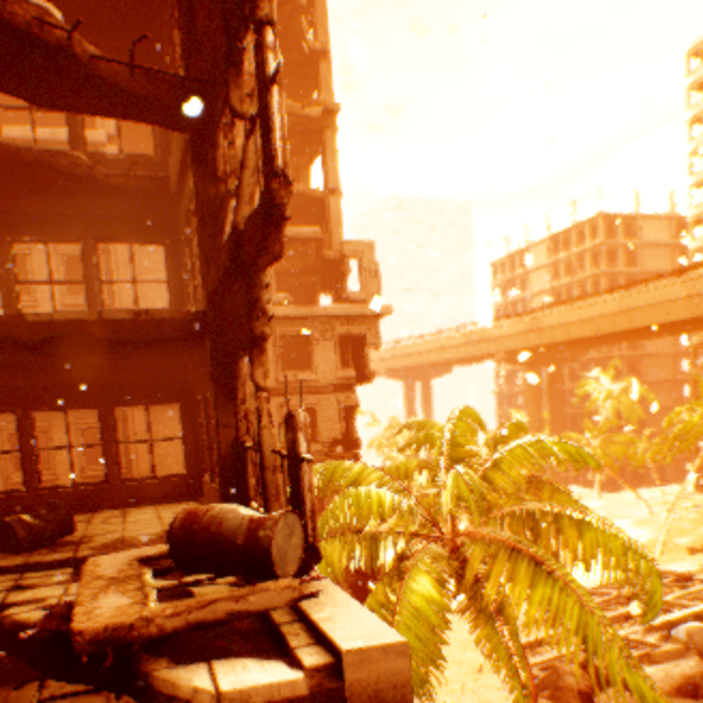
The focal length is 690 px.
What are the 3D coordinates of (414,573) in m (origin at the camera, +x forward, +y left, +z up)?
(11.95, -1.16, -4.07)

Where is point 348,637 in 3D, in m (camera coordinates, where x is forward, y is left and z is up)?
(4.29, 0.02, -1.90)

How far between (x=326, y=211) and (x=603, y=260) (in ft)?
175

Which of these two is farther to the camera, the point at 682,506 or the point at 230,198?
the point at 682,506

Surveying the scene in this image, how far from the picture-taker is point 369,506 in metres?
12.8

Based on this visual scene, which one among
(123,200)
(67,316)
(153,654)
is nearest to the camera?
(153,654)

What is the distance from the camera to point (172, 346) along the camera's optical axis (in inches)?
379

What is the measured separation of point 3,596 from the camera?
6.68m

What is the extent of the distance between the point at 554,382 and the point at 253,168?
2752 inches

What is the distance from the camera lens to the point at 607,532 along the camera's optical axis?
13.8m

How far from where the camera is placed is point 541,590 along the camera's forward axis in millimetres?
11574

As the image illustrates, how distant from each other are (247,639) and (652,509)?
218ft

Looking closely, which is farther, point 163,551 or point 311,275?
point 311,275

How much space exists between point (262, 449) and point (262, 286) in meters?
1.63

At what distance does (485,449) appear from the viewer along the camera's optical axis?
22479mm

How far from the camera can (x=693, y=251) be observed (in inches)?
2667

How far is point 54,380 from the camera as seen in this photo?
1268cm

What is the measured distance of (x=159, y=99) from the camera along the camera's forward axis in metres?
8.36

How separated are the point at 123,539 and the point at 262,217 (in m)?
5.44

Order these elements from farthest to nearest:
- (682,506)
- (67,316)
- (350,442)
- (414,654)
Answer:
(682,506), (350,442), (414,654), (67,316)

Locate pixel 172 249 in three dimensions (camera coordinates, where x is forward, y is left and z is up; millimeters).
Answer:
(13712, 3381, 1801)

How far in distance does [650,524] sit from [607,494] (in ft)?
55.0

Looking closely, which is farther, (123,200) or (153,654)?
(123,200)
